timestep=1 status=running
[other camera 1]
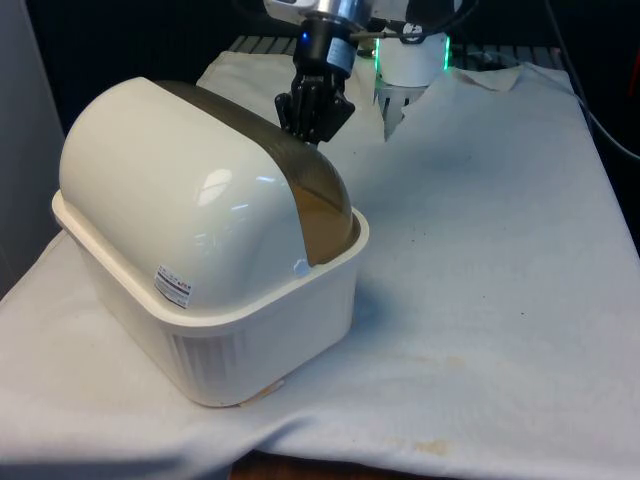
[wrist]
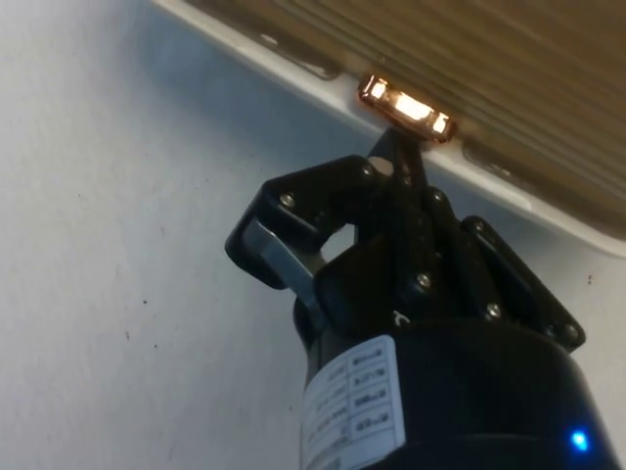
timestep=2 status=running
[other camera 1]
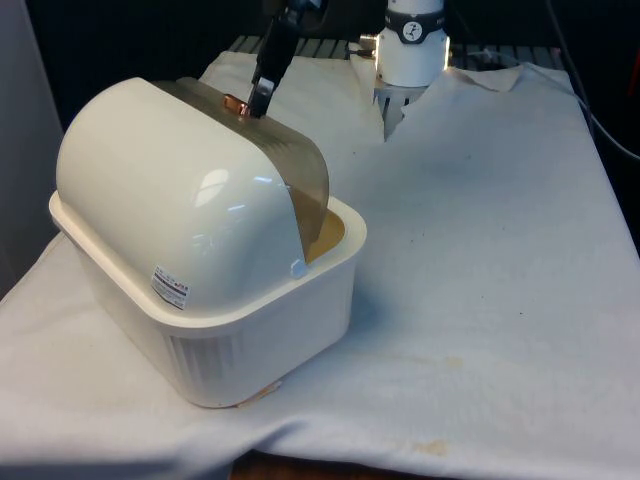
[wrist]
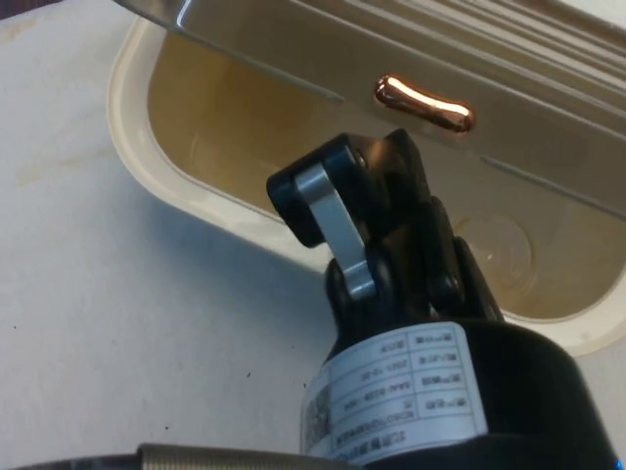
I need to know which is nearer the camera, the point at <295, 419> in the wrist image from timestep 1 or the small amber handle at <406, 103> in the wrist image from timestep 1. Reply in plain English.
Pretty sure it's the small amber handle at <406, 103> in the wrist image from timestep 1.
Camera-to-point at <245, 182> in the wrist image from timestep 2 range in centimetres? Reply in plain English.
Looks like 47.9 centimeters.
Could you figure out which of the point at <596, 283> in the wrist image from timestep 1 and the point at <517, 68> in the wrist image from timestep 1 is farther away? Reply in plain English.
I think the point at <596, 283> in the wrist image from timestep 1.
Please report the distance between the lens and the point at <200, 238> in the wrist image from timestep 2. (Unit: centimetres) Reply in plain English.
47.4 centimeters from the camera.
